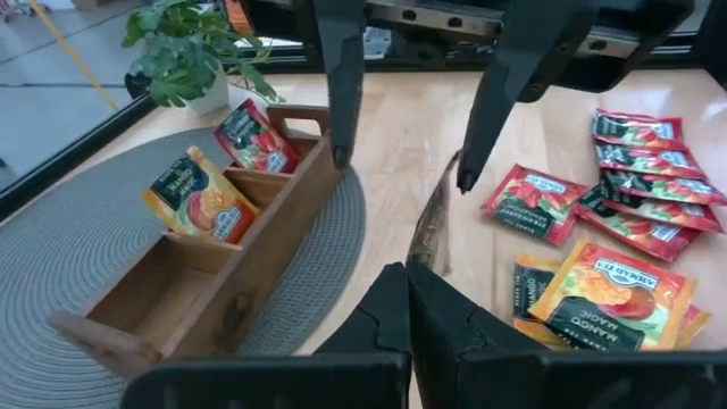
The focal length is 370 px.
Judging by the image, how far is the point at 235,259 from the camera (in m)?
0.234

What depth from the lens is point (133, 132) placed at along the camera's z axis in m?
0.506

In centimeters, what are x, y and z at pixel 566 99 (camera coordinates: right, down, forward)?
(23.1, -12.7, 42.3)

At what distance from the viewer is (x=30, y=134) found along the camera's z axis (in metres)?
2.619

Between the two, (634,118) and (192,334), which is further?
(634,118)

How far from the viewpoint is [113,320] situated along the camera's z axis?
0.772 ft

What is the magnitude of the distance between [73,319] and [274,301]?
0.116 metres

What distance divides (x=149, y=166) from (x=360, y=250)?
0.298 meters

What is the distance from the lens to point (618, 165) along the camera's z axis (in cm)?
31.2

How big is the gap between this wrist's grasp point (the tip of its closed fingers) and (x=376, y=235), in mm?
194

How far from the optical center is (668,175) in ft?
0.960

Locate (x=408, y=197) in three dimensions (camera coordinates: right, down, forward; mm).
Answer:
(38, -11, 334)

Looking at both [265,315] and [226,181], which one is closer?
[265,315]

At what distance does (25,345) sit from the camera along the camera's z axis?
0.265 m

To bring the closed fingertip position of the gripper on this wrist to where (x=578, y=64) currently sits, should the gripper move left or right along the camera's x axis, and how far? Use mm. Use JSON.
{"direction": "right", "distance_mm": 89}

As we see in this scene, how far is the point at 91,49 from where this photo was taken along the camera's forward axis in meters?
3.929

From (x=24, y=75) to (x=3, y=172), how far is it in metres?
2.098

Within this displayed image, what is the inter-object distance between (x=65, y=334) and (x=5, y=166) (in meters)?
3.016

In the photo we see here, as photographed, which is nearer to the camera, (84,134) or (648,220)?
(648,220)

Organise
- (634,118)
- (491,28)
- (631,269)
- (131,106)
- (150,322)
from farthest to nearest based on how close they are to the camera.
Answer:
1. (131,106)
2. (634,118)
3. (150,322)
4. (631,269)
5. (491,28)

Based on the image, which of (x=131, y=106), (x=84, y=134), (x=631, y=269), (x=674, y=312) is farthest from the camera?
(x=131, y=106)

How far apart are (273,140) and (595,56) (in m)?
0.271

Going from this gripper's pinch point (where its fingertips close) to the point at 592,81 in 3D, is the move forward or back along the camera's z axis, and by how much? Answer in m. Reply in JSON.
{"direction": "forward", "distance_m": 0.061}

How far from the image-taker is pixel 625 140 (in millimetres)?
342

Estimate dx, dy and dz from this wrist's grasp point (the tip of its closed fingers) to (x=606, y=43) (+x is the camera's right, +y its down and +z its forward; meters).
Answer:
(0.086, -0.085, 0.036)

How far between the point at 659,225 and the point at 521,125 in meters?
0.173

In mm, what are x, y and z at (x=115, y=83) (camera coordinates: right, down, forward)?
(-2133, -1067, 3092)
